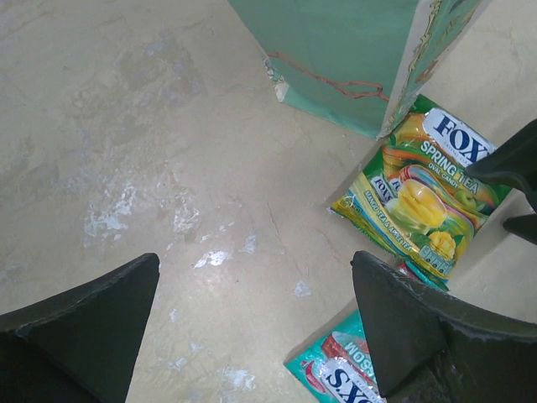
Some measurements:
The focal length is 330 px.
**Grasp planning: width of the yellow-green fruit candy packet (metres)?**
It measures about 0.123 m.

